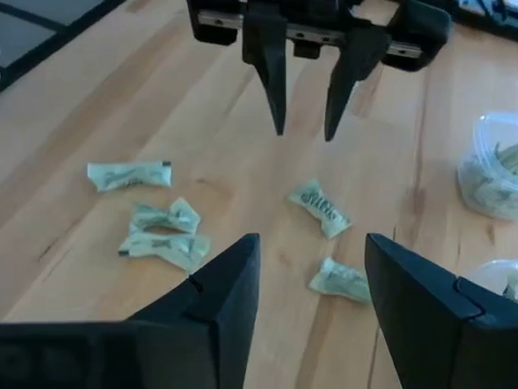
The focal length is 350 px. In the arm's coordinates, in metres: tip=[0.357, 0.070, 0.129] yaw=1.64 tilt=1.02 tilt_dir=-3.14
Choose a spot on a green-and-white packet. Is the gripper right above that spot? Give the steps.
Green-and-white packet: at (179, 217)
Going straight down, the gripper lands at: (278, 357)
Gap right in the image: about -0.074 m
Gap up in the image: about 0.087 m
Image right, in the arm's axes = (cos(yaw), sin(yaw)) = (cos(1.64), sin(1.64)) = (-0.069, 0.998)
Image up, in the arm's axes = (-sin(yaw), cos(yaw)) = (-0.998, -0.069)
Move = gap right * image right + gap up * image up = -0.074 * (-0.069, 0.998) + 0.087 * (-0.998, -0.069) = (-0.082, -0.080) m
Goal = tip + move = (0.357, 0.070) + (-0.082, -0.080) = (0.275, -0.010) m
Distance to move = sqrt((-0.082)^2 + (-0.080)^2) = 0.115 m
Lined up (within 0.02 m)? 0.115 >= 0.02, so no
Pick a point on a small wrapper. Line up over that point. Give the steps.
Small wrapper: at (307, 196)
Going straight down, the gripper lands at: (278, 357)
Gap right in the image: about 0.020 m
Gap up in the image: about 0.121 m
Image right, in the arm's axes = (cos(yaw), sin(yaw)) = (cos(1.64), sin(1.64)) = (-0.069, 0.998)
Image up, in the arm's axes = (-sin(yaw), cos(yaw)) = (-0.998, -0.069)
Move = gap right * image right + gap up * image up = 0.020 * (-0.069, 0.998) + 0.121 * (-0.998, -0.069) = (-0.122, 0.012) m
Goal = tip + move = (0.357, 0.070) + (-0.122, 0.012) = (0.235, 0.082) m
Distance to move = sqrt((-0.122)^2 + 0.012^2) = 0.123 m
Lined up already (within 0.02 m)? 0.123 >= 0.02, so no
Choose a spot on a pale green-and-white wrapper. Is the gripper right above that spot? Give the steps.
Pale green-and-white wrapper: at (338, 280)
Going straight down, the gripper lands at: (278, 357)
Gap right in the image: about 0.041 m
Gap up in the image: about 0.050 m
Image right, in the arm's axes = (cos(yaw), sin(yaw)) = (cos(1.64), sin(1.64)) = (-0.069, 0.998)
Image up, in the arm's axes = (-sin(yaw), cos(yaw)) = (-0.998, -0.069)
Move = gap right * image right + gap up * image up = 0.041 * (-0.069, 0.998) + 0.050 * (-0.998, -0.069) = (-0.053, 0.037) m
Goal = tip + move = (0.357, 0.070) + (-0.053, 0.037) = (0.304, 0.107) m
Distance to move = sqrt((-0.053)^2 + 0.037^2) = 0.065 m
Lined up (within 0.02 m)? 0.065 >= 0.02, so no
